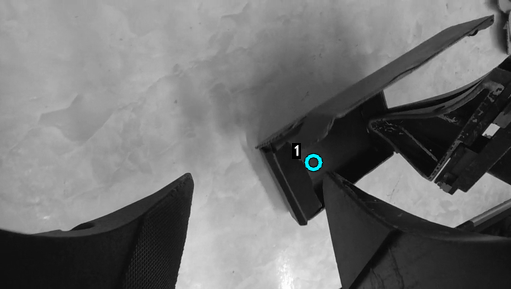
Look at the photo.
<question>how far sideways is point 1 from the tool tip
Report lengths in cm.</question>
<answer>right 5.4 centimeters</answer>
